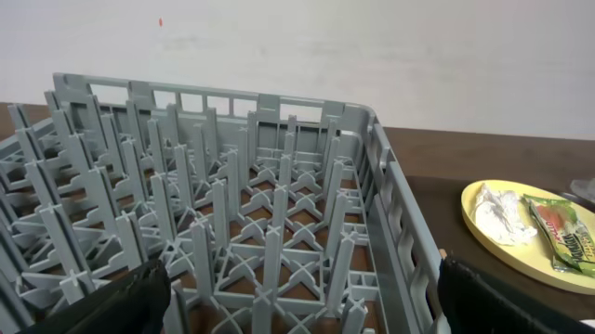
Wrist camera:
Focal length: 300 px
> In which direction and by how much should the end effector translate sideways to align with the wrapper at (x=562, y=232)?
Options: 12 inches right | 12 inches left
12 inches right
> Is the crumpled tissue at (x=497, y=211) rightward of where the gripper currently is?
Options: No | Yes
Yes
> What's the distance from the claw tips to the plate at (x=521, y=250)?
Options: 14 inches | 8 inches
14 inches
